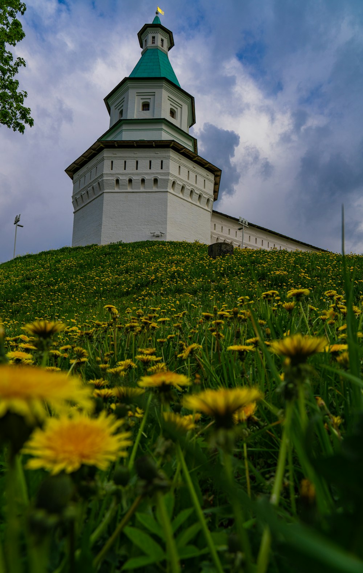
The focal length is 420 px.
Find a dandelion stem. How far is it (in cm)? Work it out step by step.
Location: (139, 433)
Edges: (129, 469), (151, 392)
Apparent size = √((151 − 129)² + (469 − 392)²) = 80 px
True size ≈ 5.5 cm
Distance = focal length × true size / apparent size = 420 × 5.5 / 80 = 28.9 cm
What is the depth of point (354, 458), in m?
0.27
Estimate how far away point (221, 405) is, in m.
0.28
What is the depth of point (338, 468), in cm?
27.3
